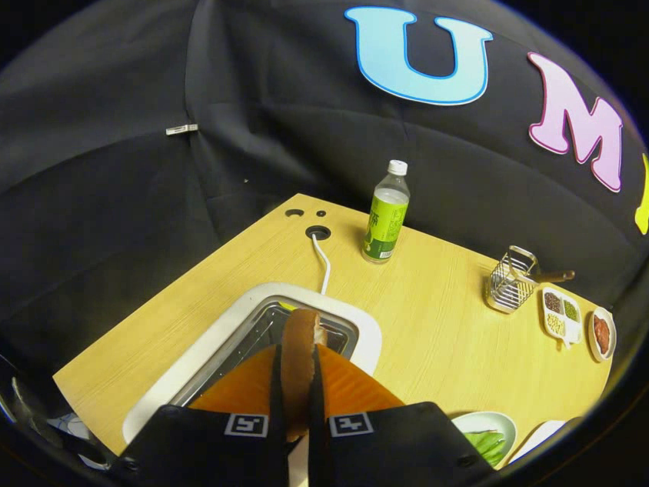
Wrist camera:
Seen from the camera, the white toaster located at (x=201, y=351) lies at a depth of 143 mm.
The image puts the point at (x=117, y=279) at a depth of 521 mm.
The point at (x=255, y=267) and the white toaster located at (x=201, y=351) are 303 mm apart.
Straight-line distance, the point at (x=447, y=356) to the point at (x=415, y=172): 452 mm.
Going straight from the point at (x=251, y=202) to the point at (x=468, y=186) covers 651 mm.
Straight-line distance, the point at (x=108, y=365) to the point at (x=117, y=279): 400 mm.
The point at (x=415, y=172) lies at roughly 550 mm from the camera.
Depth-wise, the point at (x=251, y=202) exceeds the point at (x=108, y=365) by 575 mm.
